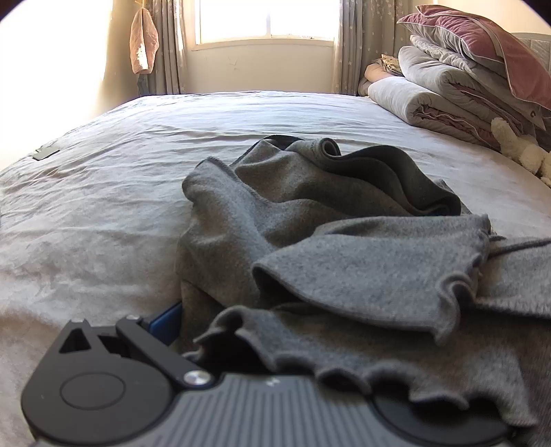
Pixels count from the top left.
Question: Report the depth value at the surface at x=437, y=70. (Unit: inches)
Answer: About 21.2in from the camera.

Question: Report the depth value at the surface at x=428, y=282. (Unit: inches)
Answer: About 2.9in from the camera.

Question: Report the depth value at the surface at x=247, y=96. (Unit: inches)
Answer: About 42.2in from the camera.

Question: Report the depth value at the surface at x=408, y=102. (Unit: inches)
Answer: About 24.2in from the camera.

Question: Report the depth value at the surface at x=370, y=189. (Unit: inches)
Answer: About 6.9in from the camera.

